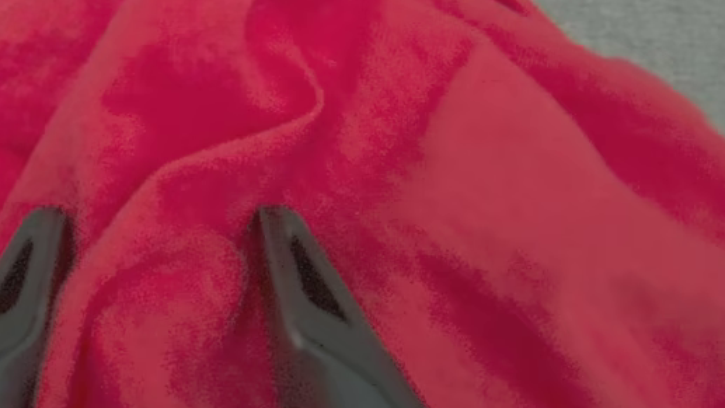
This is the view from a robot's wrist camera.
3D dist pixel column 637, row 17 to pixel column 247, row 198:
0.13 m
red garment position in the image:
column 473, row 175
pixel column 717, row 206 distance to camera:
0.14 m
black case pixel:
No black case in view
